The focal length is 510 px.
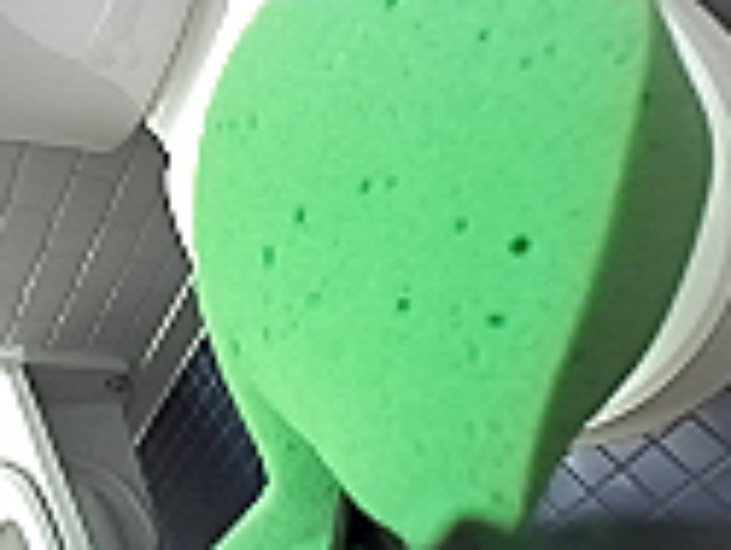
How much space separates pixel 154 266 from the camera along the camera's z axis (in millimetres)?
1027

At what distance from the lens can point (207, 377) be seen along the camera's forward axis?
3.901ft

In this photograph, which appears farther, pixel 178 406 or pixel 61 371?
pixel 178 406

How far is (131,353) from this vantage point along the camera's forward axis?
114.9 centimetres

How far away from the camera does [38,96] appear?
1.692 feet

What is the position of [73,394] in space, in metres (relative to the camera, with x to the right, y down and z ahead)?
(-0.639, 0.263, 1.049)

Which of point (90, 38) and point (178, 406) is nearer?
point (90, 38)

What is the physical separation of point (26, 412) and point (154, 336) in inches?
14.08

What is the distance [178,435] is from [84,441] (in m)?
0.255

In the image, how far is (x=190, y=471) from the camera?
3.958ft

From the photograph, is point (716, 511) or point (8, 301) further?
point (8, 301)

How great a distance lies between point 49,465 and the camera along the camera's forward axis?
30.57 inches

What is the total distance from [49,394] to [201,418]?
341 mm

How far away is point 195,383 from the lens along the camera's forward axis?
121.3 cm

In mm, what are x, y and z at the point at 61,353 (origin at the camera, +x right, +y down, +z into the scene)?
(-630, 164, 993)

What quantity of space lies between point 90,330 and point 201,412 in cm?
33.2

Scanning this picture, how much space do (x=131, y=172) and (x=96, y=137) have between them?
265 millimetres

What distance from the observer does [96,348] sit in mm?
1061

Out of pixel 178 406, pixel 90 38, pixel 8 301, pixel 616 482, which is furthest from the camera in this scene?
pixel 178 406

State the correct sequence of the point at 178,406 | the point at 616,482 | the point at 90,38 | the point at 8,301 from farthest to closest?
the point at 178,406
the point at 8,301
the point at 616,482
the point at 90,38

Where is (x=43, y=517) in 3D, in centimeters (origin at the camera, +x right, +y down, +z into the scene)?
(-49.5, 37.5, 73.0)

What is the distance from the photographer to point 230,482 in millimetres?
1112

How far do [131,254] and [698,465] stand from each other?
0.945 m
